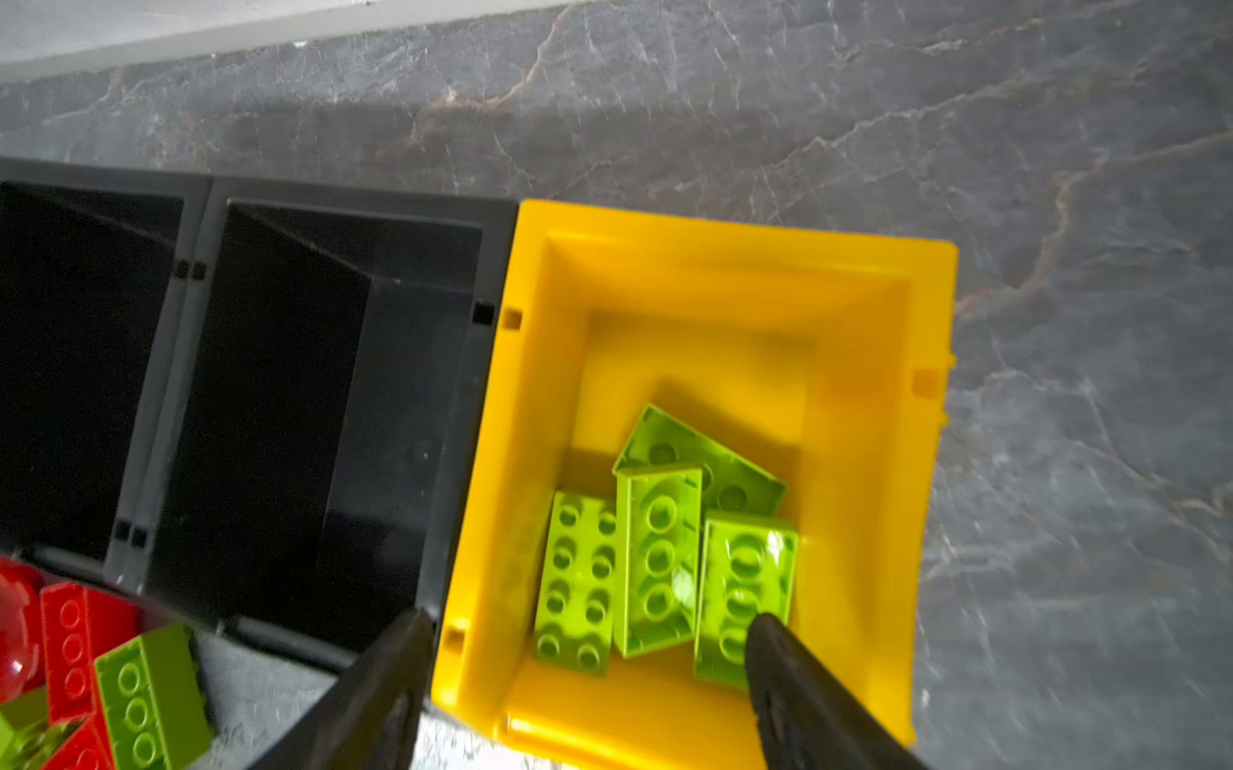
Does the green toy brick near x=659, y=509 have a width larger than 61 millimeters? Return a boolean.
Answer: false
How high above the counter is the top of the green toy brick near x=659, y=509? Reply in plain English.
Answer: It reaches 44 millimeters.
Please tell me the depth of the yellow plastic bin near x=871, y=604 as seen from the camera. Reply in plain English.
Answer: Somewhere near 109 millimeters.
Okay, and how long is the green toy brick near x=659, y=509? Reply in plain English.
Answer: Roughly 64 millimeters.
